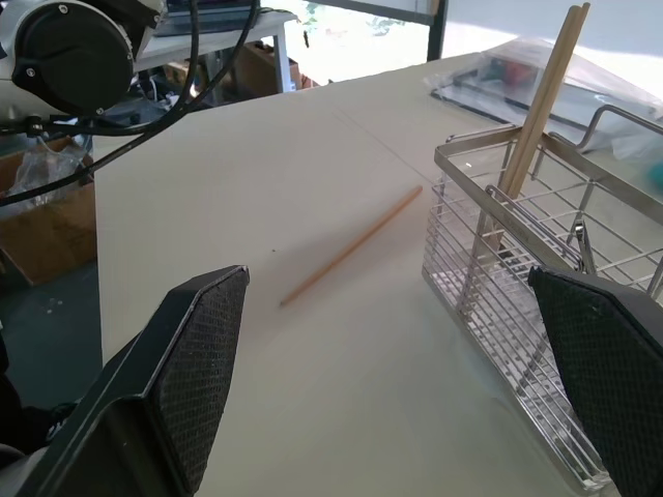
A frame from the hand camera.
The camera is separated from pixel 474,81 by 27.8 in.
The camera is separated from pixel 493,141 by 11.5 in.
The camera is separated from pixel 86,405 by 2.2 in.
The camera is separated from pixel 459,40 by 40.7 in.
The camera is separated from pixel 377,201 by 19.0 in.
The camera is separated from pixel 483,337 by 12.8 in.
